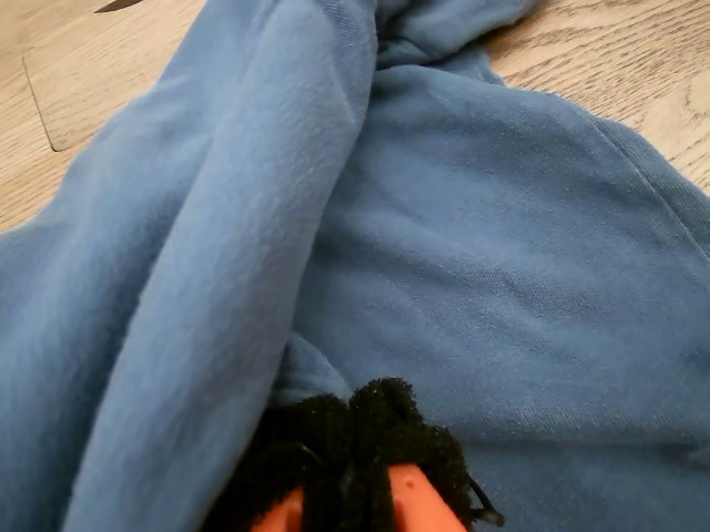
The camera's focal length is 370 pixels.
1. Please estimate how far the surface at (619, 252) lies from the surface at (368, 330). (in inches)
approx 3.1 in
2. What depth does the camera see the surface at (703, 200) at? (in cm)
That's 10.6 cm.
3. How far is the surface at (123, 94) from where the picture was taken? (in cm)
Around 17.6 cm.
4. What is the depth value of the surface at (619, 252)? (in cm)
11.3 cm.
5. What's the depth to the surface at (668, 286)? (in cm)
About 10.8 cm.
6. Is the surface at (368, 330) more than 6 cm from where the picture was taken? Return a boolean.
true
